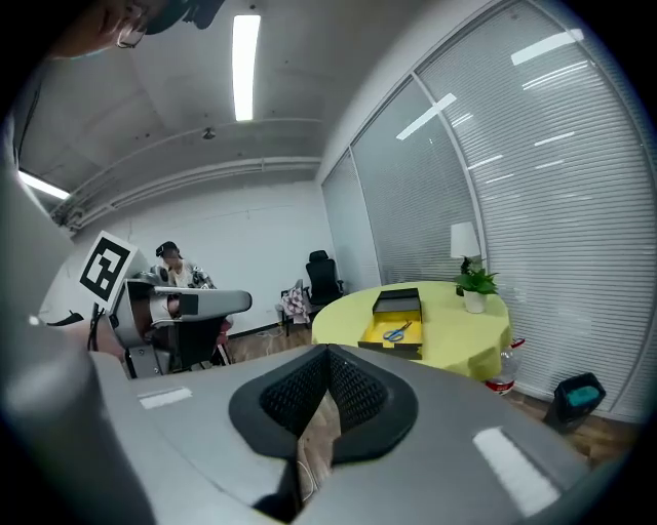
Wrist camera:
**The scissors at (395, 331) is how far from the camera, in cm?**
53.3 cm

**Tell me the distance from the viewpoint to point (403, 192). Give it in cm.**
121.3 cm

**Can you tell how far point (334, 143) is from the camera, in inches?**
76.7 in

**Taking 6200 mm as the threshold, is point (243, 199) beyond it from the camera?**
no

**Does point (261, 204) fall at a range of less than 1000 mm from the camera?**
no

